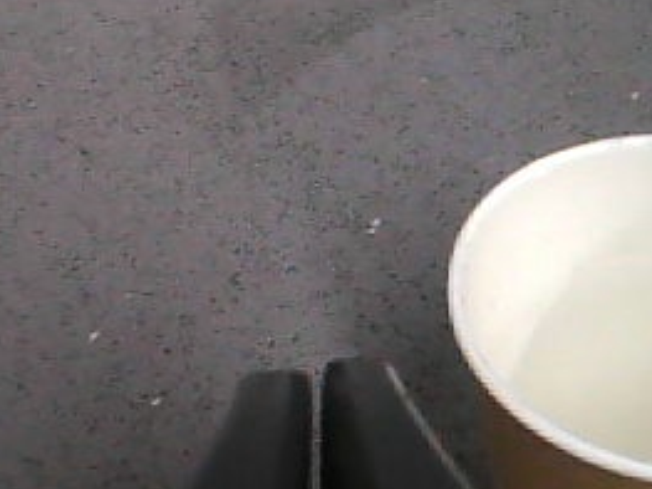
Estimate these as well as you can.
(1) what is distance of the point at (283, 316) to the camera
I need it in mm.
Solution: 411 millimeters
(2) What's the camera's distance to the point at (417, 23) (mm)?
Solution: 512 millimeters
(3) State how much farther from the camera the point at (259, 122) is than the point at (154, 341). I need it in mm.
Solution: 70 millimeters
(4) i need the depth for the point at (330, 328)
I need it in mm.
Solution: 405 millimeters
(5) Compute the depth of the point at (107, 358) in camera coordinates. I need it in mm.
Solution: 405 millimeters
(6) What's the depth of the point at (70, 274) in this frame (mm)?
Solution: 433 millimeters
